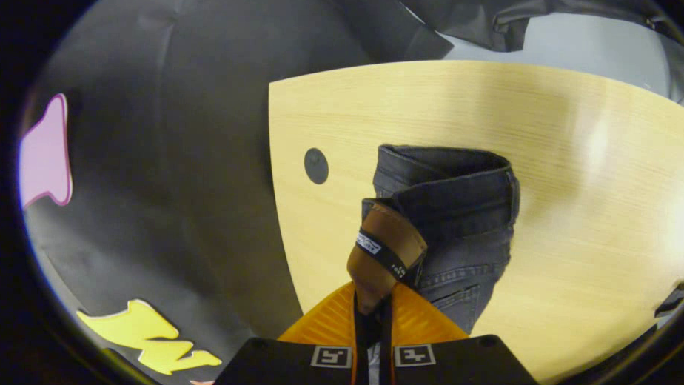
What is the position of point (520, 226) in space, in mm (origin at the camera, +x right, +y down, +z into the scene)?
(161, 39, 172)

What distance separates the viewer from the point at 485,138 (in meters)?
0.172

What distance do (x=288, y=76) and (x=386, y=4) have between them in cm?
38.0

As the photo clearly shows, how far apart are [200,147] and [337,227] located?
0.257 meters

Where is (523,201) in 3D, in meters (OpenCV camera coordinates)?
(0.158, 0.011, 0.165)

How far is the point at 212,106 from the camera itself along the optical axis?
314mm

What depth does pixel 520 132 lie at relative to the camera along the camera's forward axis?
0.150m

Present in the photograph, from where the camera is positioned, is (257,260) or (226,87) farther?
(257,260)

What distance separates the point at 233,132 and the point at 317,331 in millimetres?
362

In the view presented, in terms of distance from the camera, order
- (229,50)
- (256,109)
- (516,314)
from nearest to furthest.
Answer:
1. (516,314)
2. (229,50)
3. (256,109)

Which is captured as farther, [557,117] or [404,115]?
[404,115]

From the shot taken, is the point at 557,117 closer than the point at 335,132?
Yes

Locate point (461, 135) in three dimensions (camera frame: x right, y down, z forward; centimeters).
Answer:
(10.5, -5.7, 18.6)

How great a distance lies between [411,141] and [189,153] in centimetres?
31.8

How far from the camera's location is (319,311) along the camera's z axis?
0.105 meters

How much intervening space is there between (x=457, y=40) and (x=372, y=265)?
1.034m

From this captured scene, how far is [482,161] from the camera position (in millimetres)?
178

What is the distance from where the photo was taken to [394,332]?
3.34 inches

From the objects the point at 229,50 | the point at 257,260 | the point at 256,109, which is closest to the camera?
the point at 229,50

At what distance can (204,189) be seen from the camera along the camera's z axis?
0.344 meters

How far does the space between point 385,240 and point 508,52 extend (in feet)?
3.216

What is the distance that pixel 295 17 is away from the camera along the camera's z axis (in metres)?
0.311

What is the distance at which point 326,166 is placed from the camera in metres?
0.328
